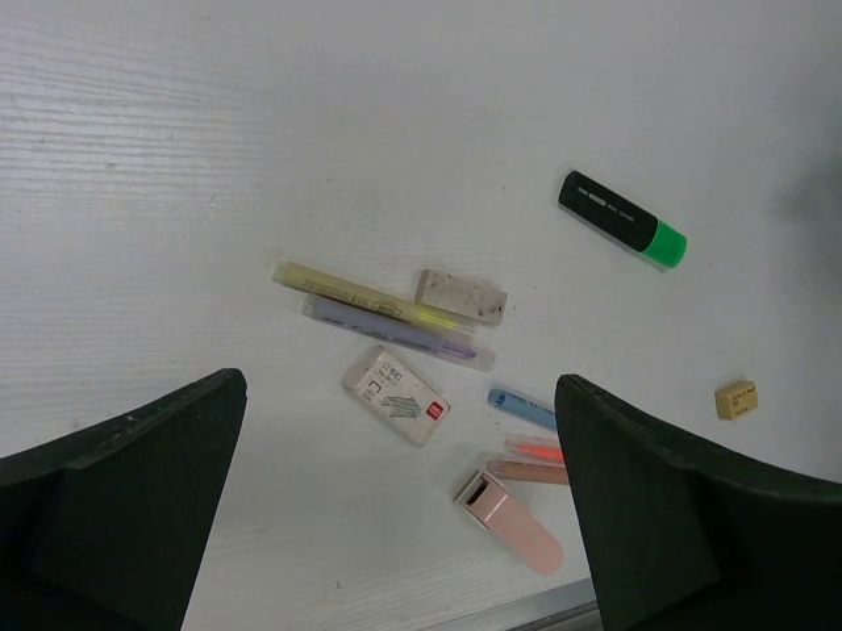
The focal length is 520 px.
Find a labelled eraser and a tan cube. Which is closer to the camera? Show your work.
Labelled eraser: pixel (478, 301), depth ≈ 30.1 cm
Tan cube: pixel (738, 397), depth ≈ 39.8 cm
Compare the depths: 30.1 < 39.8
Closer to the camera: labelled eraser
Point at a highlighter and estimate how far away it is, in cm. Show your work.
Position in the image: (595, 203)
Endpoints: (613, 236), (632, 204)
Size in the image = √((632 − 613)² + (236 − 204)²) = 37 px
Physical size ≈ 2.4 cm
Depth = focal length × physical size ÷ size in the image = 520 × 2.4 ÷ 37 = 33.7 cm
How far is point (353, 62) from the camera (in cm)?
27.6
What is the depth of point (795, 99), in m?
0.425
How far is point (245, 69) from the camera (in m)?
0.254
